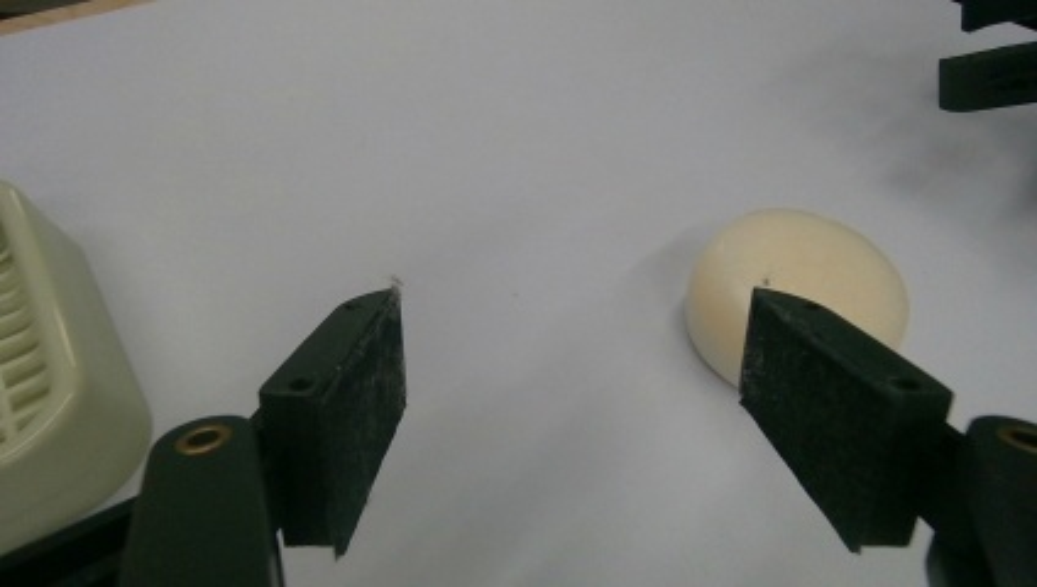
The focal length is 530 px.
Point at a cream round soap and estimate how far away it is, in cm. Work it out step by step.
Pixel: (786, 250)
Opposite edges: (686, 313), (888, 263)
Size in the image = sqrt((888 - 686)**2 + (313 - 263)**2) = 208 px
Physical size ~ 6.7 cm
Depth = focal length * physical size / size in the image = 530 * 6.7 / 208 = 17.1 cm
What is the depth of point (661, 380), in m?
0.18
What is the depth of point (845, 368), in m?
0.07
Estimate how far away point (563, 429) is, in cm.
17.1
